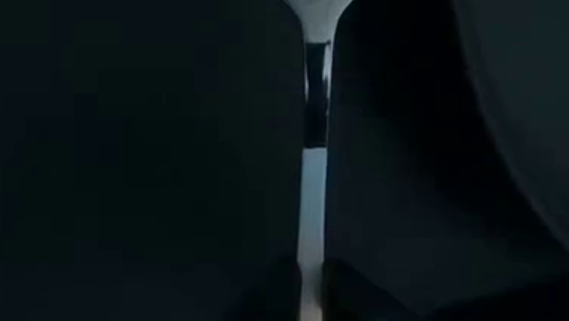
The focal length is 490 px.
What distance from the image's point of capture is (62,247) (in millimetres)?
136

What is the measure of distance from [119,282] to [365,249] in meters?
0.080

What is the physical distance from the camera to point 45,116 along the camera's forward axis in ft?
0.432

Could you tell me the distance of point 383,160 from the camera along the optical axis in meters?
0.162

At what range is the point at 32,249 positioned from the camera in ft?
0.438

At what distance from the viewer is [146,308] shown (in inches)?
5.67

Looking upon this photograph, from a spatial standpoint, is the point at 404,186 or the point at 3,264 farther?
the point at 404,186

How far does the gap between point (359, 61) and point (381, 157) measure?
3.2 centimetres

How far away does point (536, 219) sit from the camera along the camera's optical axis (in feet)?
0.595

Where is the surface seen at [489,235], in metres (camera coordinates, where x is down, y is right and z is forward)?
(0.028, 0.075, 0.177)

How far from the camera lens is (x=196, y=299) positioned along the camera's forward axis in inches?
5.82

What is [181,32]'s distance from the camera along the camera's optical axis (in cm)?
14.0

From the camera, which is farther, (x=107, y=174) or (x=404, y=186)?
(x=404, y=186)

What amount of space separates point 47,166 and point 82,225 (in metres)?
0.019

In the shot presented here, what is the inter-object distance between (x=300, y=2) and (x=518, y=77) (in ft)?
0.309

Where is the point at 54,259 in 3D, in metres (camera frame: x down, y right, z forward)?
(0.028, -0.066, 0.136)

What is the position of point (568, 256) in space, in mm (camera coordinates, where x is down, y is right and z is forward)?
(37, 109, 187)

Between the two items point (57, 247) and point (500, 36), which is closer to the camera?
point (57, 247)

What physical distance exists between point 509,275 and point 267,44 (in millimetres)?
123

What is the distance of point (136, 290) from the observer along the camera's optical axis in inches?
5.61
